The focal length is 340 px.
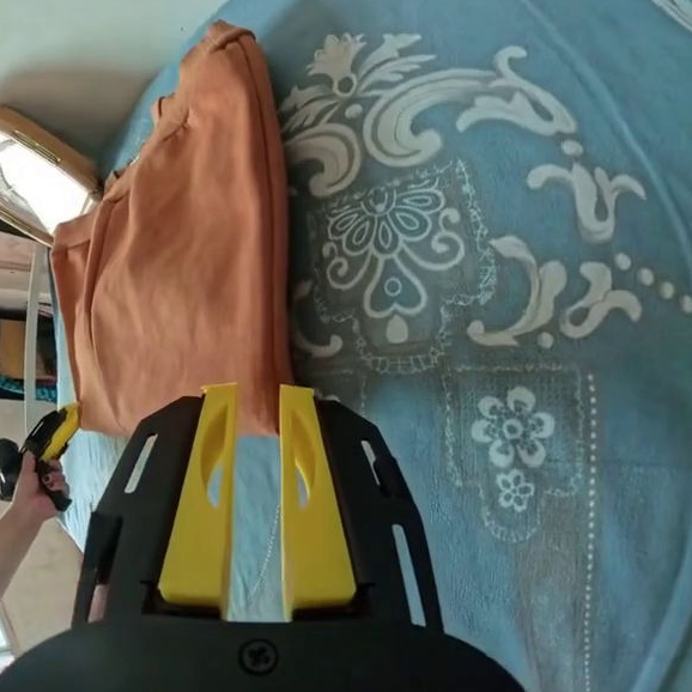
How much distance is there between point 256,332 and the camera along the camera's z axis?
280mm

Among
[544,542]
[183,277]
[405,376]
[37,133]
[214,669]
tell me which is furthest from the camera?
[37,133]

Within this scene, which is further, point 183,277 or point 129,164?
point 129,164

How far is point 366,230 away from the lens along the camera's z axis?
0.956ft

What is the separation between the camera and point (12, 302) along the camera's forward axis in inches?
78.83

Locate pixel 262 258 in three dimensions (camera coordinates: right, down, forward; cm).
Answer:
(-6.9, -7.7, 28.2)

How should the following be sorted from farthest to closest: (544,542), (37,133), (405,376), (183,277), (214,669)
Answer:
(37,133) → (183,277) → (405,376) → (544,542) → (214,669)

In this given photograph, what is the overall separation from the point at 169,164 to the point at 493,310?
1.551 ft

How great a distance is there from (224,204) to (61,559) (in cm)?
461.1

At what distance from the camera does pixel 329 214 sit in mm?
316

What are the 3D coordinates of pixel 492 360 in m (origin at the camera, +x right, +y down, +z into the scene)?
(0.100, 0.007, 0.224)

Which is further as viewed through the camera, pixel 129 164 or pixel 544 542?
pixel 129 164

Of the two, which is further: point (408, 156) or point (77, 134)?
point (77, 134)

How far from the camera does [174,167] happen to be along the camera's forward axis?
1.381ft

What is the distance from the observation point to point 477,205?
0.791ft

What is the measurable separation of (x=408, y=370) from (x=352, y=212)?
0.492 ft

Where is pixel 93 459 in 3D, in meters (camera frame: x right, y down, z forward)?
(-0.657, 0.286, 0.685)

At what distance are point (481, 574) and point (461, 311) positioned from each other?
0.601ft

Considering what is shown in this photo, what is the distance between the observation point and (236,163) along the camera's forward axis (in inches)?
12.35

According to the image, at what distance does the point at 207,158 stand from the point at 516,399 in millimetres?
407

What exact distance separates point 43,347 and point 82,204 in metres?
2.56

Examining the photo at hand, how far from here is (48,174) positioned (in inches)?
27.71

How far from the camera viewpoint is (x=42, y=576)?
7.333 feet
